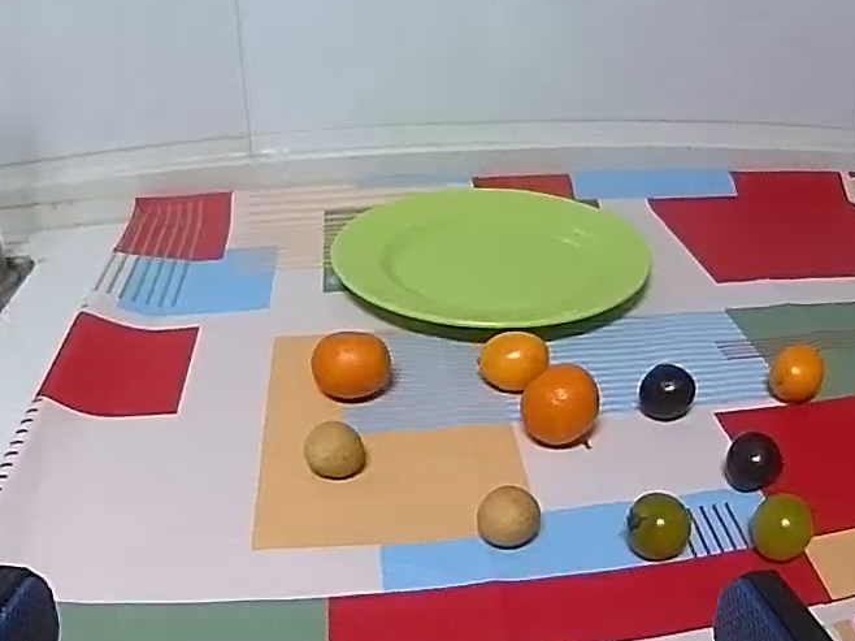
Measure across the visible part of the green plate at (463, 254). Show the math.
Physical size ≈ 21.8 cm
Edge pixels: (330, 253), (649, 263)
Size in pixels = √((649 − 330)² + (263 − 253)²) = 319 px
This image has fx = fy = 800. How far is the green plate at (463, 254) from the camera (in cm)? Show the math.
Distance = focal length × physical size ÷ size in pixels = 800 × 21.8 ÷ 319 = 54.7 cm
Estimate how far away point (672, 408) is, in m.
0.394
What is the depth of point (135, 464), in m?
0.386
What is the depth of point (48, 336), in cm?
50.6
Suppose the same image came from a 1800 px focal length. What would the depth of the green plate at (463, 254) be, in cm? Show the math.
Distance = focal length × physical size ÷ size in pixels = 1800 × 21.8 ÷ 319 = 123.0 cm
